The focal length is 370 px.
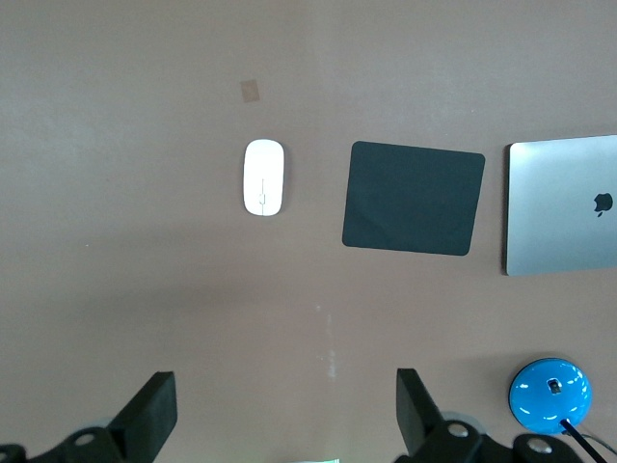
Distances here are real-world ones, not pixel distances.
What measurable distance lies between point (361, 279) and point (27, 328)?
0.551 m

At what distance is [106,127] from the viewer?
0.545 metres

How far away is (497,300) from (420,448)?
1.950 ft

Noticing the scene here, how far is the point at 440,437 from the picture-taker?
0.334 ft

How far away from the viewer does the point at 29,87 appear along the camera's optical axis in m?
0.531

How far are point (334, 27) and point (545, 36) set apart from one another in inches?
12.06

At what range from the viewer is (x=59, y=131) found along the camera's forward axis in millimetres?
545

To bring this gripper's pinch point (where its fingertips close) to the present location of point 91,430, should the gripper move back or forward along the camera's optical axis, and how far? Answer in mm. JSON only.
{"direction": "back", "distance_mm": 58}

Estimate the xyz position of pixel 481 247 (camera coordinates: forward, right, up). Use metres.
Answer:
(0.598, 0.273, -0.019)

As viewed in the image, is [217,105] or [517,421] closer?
[217,105]

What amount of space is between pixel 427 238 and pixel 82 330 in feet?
1.906

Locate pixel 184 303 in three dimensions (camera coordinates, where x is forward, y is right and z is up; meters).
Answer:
(0.605, -0.206, -0.110)

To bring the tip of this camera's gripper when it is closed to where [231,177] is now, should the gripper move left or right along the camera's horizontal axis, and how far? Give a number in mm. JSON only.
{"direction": "left", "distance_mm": 110}

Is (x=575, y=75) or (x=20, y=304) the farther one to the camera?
(x=20, y=304)

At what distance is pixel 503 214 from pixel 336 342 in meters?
0.339

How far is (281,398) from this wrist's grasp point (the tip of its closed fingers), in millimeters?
531

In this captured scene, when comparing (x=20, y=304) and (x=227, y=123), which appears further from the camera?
(x=20, y=304)

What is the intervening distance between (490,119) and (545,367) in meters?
0.428

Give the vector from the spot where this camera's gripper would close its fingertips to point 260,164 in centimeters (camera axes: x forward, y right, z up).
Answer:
(39.3, -6.5, 16.8)

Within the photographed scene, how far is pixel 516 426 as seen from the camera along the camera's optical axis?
0.671 m

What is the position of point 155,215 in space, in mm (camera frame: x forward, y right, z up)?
(574, -240, 31)

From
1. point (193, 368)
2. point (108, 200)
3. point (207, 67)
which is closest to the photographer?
point (207, 67)

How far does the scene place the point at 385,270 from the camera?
1.975ft

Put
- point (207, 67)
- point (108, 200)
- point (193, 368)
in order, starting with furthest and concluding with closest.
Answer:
point (193, 368) → point (108, 200) → point (207, 67)

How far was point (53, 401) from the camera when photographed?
0.635m

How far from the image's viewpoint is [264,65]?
53.4 cm

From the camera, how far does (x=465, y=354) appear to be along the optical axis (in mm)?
638
